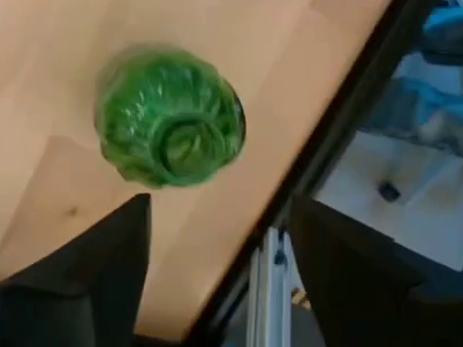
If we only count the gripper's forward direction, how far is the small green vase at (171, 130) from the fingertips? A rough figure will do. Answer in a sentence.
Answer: Along the gripper's pointing direction, the small green vase at (171, 130) lies ahead of the fingertips by 0.04 m.
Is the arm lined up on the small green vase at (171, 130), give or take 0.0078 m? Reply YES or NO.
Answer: NO
